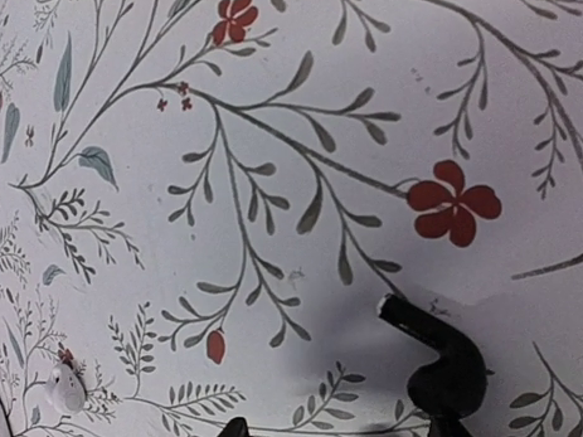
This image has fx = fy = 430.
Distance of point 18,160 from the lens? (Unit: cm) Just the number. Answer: 18.1
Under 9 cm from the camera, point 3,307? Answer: Nope
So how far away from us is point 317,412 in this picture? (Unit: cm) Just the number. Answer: 10.8
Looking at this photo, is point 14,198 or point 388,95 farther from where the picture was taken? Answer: point 14,198
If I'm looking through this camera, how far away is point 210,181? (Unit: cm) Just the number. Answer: 11.8
